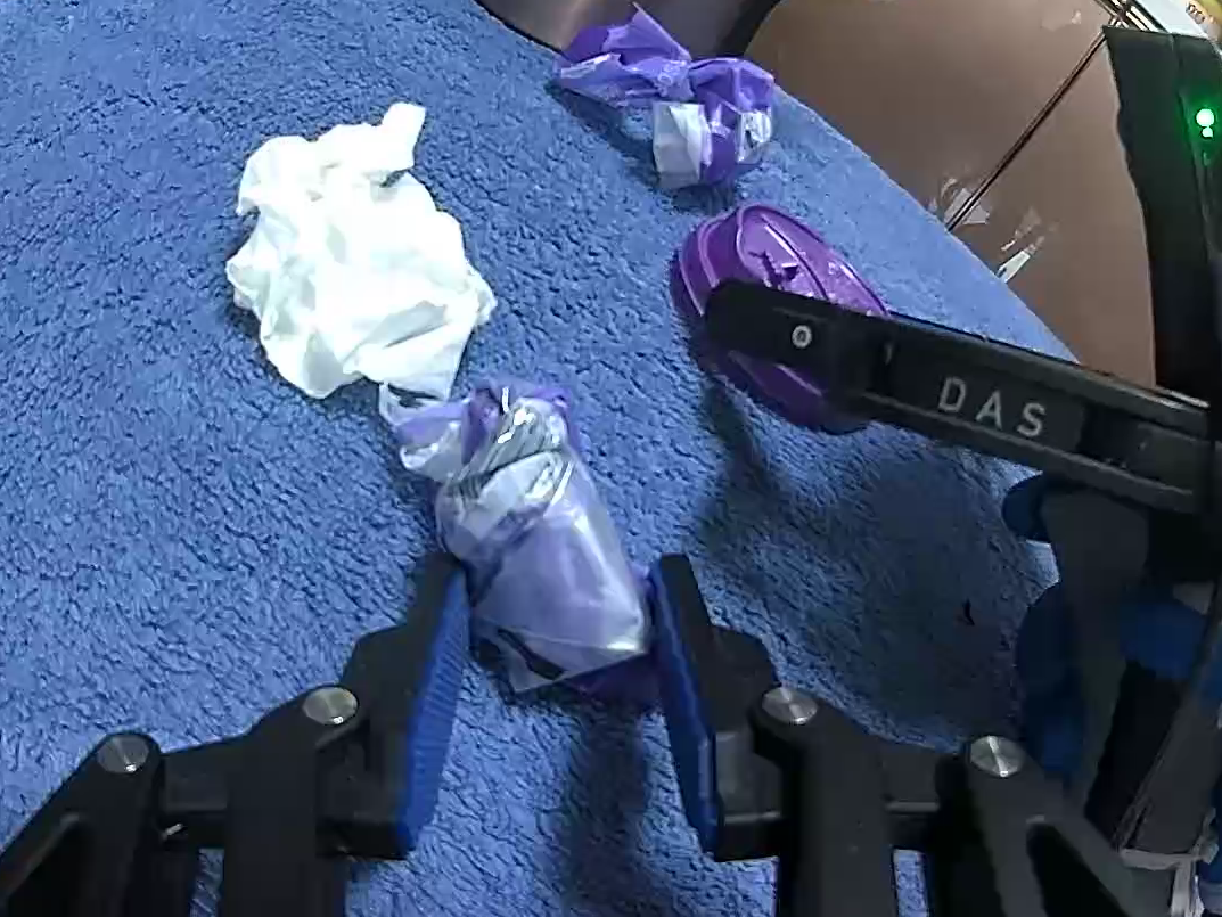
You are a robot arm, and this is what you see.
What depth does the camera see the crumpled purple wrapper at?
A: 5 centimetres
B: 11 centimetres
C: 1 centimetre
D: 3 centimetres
B
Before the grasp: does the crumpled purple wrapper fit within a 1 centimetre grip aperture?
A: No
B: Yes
A
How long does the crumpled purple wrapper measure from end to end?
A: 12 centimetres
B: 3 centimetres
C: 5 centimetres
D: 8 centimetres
C
